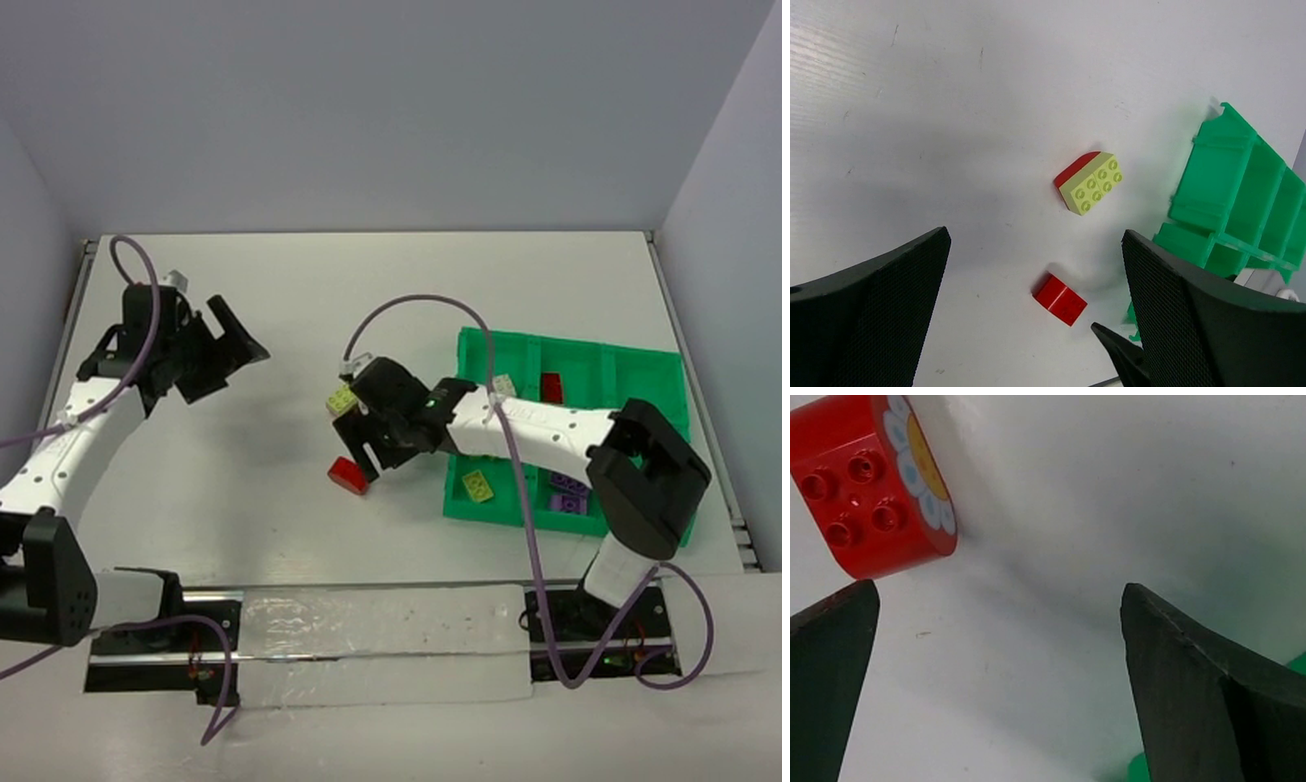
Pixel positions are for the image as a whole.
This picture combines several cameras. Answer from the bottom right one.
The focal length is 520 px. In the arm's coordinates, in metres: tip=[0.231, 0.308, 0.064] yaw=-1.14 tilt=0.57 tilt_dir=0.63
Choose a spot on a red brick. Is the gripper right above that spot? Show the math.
Red brick: pixel (866, 480)
Where the gripper would land: (1017, 542)
Error right in the image ~ -0.040 m
Error up in the image ~ 0.030 m
Image right, in the arm's axes = (cos(yaw), sin(yaw)) = (cos(-1.14), sin(-1.14)) = (0.418, -0.909)
Image up, in the arm's axes = (-sin(yaw), cos(yaw)) = (0.909, 0.418)
Move = error right * image right + error up * image up = -0.040 * (0.418, -0.909) + 0.030 * (0.909, 0.418) = (0.011, 0.049) m
Target = tip + move = (0.231, 0.308) + (0.011, 0.049) = (0.242, 0.357) m
Distance to move = sqrt(0.011**2 + 0.049**2) = 0.050 m
Lined up (within 0.02 m)? 0.050 >= 0.02, so no
